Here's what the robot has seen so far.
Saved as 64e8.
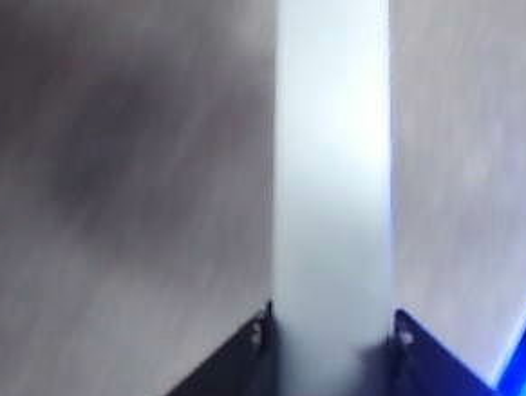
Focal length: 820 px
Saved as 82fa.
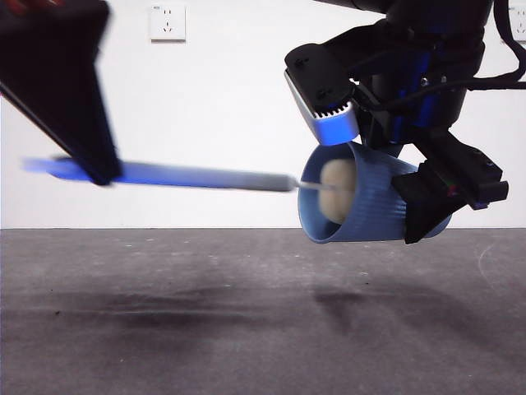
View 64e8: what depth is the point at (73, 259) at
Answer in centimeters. 24.9 centimetres.
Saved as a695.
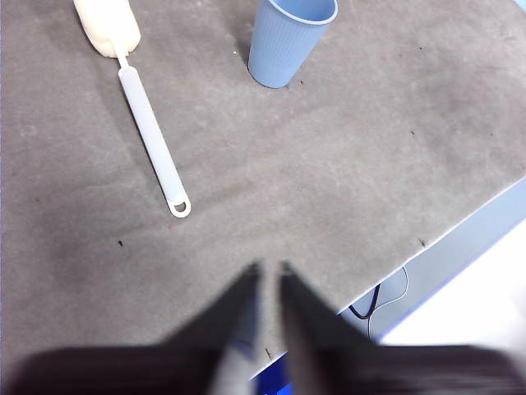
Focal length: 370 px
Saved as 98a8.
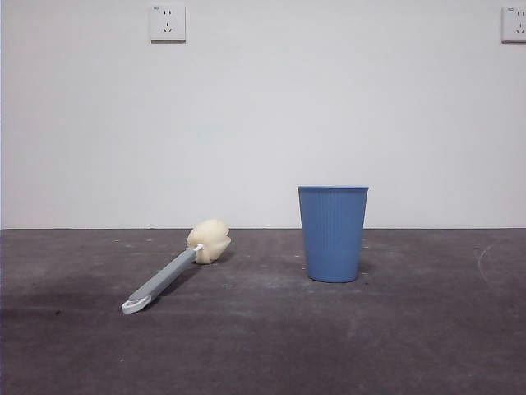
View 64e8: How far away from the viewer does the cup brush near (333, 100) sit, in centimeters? 11.5 centimetres.
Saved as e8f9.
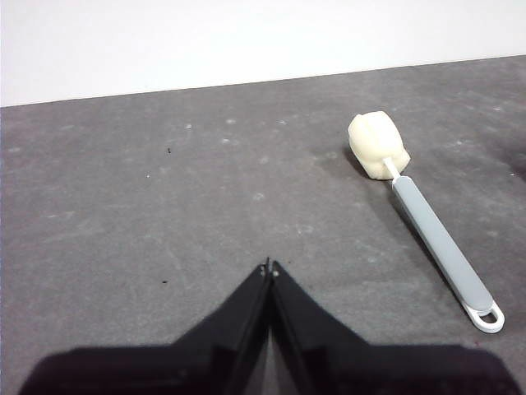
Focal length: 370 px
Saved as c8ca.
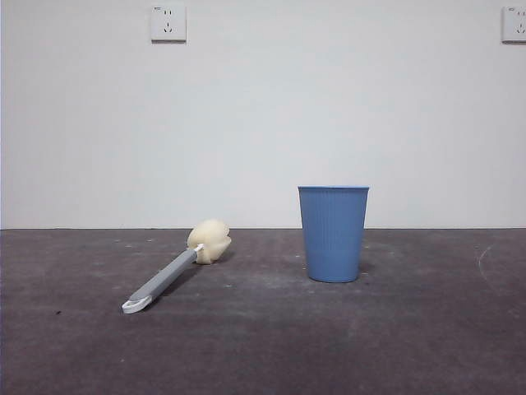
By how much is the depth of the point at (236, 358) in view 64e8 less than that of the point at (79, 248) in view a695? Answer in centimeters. 20.3 centimetres.
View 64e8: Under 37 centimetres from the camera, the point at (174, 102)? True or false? True.
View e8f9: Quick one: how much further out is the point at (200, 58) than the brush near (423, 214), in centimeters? 38.9 centimetres.
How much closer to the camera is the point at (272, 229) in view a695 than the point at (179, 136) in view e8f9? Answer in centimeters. 16.5 centimetres.
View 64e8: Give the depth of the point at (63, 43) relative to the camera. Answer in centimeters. 25.4 centimetres.
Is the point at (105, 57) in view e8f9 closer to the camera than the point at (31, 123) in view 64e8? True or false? False.
